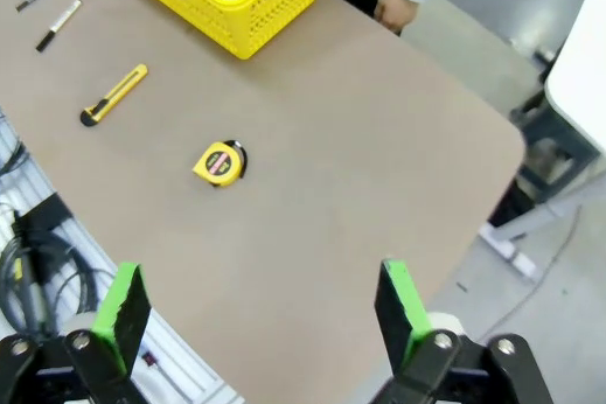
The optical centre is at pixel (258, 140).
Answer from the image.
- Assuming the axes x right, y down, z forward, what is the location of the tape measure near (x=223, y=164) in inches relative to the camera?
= (-2.0, 1.2, 24.1)
